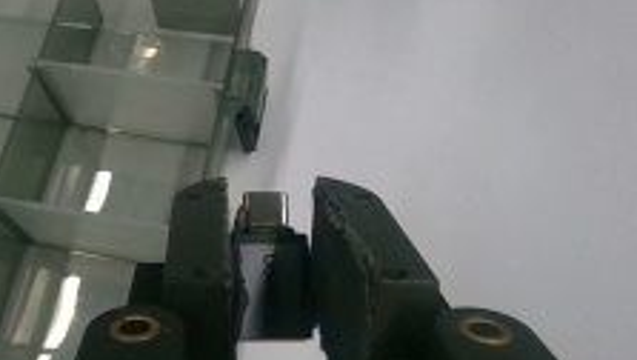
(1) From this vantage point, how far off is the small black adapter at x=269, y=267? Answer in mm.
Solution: 90 mm
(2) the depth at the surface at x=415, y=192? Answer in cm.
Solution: 22.9 cm
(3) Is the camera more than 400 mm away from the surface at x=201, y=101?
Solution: No
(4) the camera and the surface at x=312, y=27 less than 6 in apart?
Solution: No
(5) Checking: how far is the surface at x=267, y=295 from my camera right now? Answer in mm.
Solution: 90 mm
